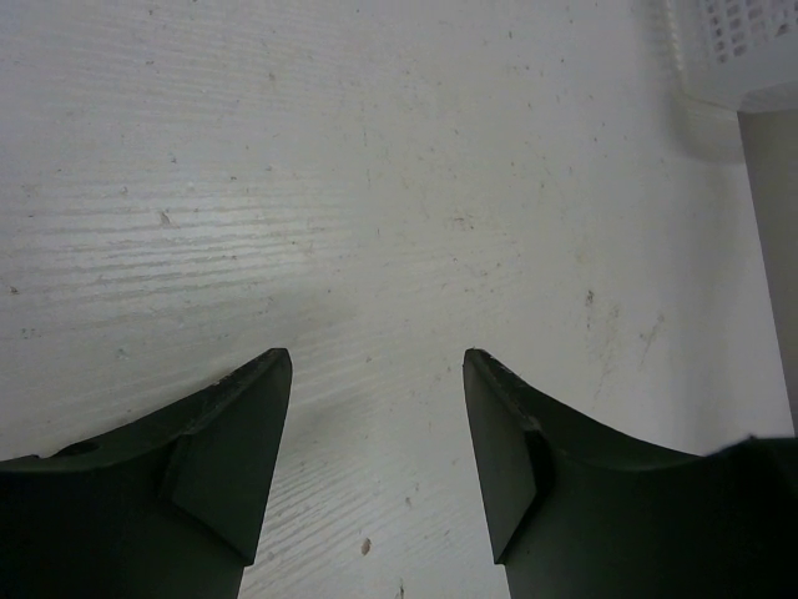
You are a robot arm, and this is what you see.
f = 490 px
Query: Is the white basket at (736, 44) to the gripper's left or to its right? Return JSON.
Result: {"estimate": "right"}
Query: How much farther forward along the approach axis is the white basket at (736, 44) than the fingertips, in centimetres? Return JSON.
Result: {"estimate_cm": 32.2}
